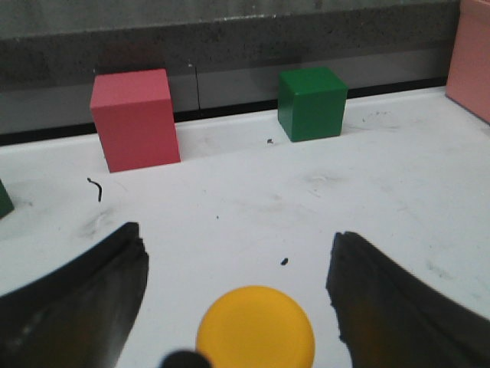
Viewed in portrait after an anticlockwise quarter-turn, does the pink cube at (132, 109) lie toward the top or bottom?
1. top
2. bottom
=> 2
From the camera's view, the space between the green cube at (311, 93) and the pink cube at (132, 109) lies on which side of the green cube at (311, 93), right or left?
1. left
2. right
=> 1
